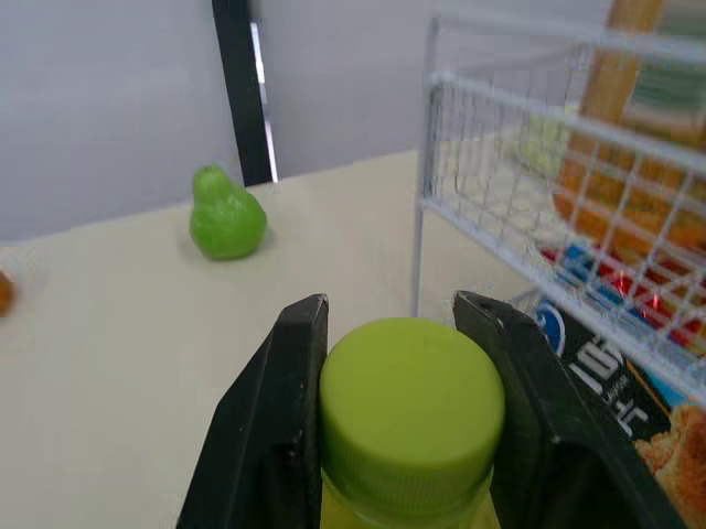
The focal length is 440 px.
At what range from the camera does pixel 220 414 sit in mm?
62

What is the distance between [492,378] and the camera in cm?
7.0

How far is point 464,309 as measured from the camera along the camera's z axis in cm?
8.7

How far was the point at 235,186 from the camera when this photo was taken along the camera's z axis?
1.361 ft

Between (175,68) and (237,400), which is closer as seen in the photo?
(237,400)

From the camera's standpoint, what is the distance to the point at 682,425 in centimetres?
15.6

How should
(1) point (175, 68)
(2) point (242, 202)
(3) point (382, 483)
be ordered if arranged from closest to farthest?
(3) point (382, 483) → (2) point (242, 202) → (1) point (175, 68)

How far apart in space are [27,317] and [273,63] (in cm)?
45.1

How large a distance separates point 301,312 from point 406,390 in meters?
0.025

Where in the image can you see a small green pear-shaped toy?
(226, 215)

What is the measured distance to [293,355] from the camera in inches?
2.72

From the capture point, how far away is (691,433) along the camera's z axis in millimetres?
153

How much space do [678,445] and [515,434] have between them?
0.455 feet

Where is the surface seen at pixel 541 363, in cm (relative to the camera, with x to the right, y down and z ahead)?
(2.9, 1.5, 6.7)

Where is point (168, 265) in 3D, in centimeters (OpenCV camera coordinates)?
(-17.3, 0.0, 40.5)

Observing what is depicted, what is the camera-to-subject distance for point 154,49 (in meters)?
0.554

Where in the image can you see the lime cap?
(412,408)

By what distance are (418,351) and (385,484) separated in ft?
0.072

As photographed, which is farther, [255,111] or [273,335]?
[255,111]
